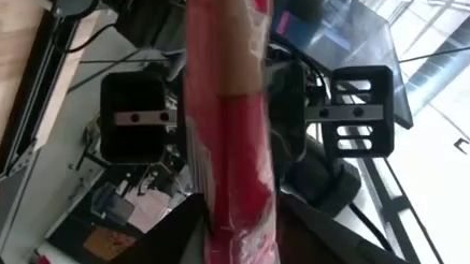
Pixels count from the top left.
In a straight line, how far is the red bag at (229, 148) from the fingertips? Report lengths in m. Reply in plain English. Right now, the red bag at (229, 148) is 0.026 metres from the gripper tips.
